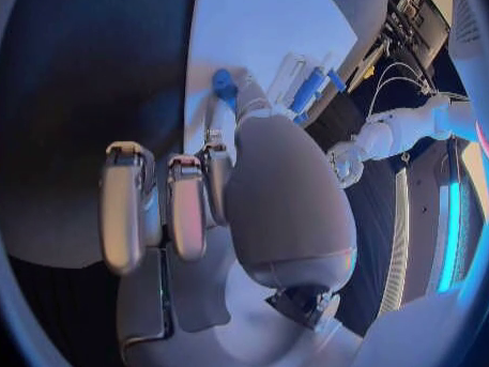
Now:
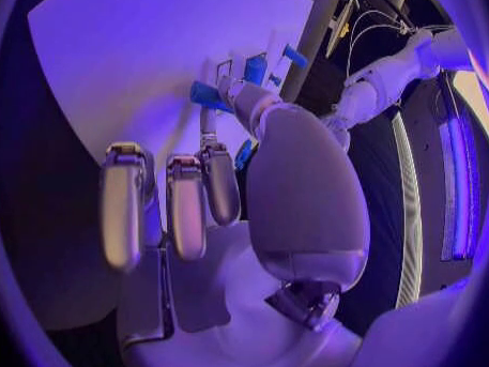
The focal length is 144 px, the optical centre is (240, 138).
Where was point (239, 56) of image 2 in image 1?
[312, 61]
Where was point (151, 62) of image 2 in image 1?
[267, 30]
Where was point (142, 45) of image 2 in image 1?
[270, 12]
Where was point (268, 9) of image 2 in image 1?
[333, 33]
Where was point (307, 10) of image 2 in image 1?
[352, 44]
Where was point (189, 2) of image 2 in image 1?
[303, 3]
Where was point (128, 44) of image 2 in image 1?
[264, 4]
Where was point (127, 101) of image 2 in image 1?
[240, 48]
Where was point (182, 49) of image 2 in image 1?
[285, 34]
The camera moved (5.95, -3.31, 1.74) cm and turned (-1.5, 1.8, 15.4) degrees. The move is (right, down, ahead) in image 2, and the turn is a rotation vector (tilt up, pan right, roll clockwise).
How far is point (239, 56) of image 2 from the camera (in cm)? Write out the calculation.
Same point in image 1: (312, 61)
Lens distortion: too large to triangulate
Estimated depth ~ 13.2 cm
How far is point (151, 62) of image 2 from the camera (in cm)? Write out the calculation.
Same point in image 1: (267, 30)
Lens distortion: too large to triangulate
Estimated depth ~ 8.2 cm
